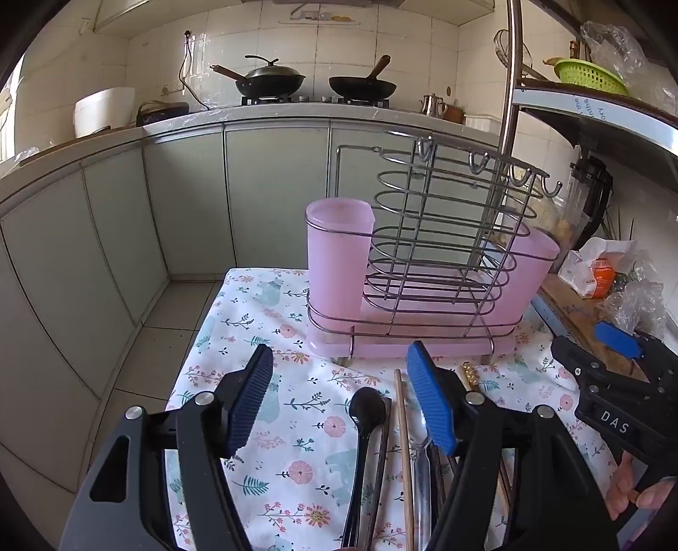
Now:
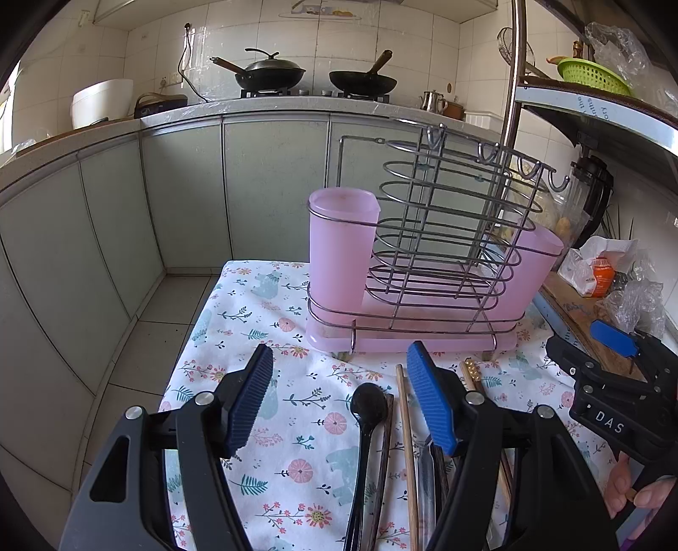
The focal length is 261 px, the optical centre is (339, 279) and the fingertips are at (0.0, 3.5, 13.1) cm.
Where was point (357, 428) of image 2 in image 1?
[356, 431]
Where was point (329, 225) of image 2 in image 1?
[326, 236]
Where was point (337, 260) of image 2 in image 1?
[334, 271]
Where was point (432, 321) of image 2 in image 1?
[430, 326]
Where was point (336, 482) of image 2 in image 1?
[335, 483]
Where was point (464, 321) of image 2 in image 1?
[462, 325]
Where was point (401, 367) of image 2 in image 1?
[399, 372]
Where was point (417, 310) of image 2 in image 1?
[414, 316]
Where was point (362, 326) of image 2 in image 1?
[361, 332]
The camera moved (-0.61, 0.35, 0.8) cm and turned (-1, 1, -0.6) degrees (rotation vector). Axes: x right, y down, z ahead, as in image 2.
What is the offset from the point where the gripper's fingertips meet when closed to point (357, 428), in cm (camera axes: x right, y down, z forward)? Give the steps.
In image 1: (356, 431)
Lens distortion: too large to triangulate
Depth by eye ≈ 21.1 cm
Right of the camera ≈ 1.6 cm
Down from the camera ≈ 13.7 cm
Offset = (right, down, depth) - fingertips = (1.6, 13.7, 21.1) - (0.0, 3.5, 13.1) = (1.6, 10.2, 8.0) cm
Between the fingers? no
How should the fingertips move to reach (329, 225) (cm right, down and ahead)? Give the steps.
In image 1: (326, 236)
Lens distortion: small
With the camera's turn undone = (326, 236) rotated by (1, -1, 0.6) degrees = (322, 231)
Shift in x = 322 - 329 = -7 px, too small to triangulate
Depth by eye ≈ 19.9 cm
Right of the camera = (x - centre x) × depth / focal length = (329 - 339) × 19.9 / 261 = -0.8 cm
Down from the camera = (y - centre y) × depth / focal length = (225 - 279) × 19.9 / 261 = -4.1 cm
Offset = (right, down, depth) - fingertips = (-0.8, -4.1, 19.9) - (0.0, 3.5, 13.1) = (-0.8, -7.6, 6.8) cm
Between the fingers? no
